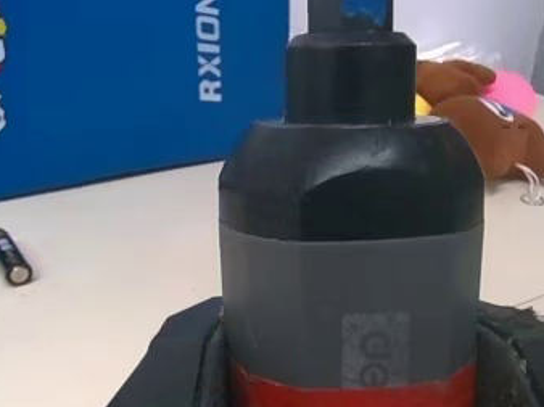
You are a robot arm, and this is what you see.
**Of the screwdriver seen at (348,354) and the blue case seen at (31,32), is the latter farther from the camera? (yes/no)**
Yes

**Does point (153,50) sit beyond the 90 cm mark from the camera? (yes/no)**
No

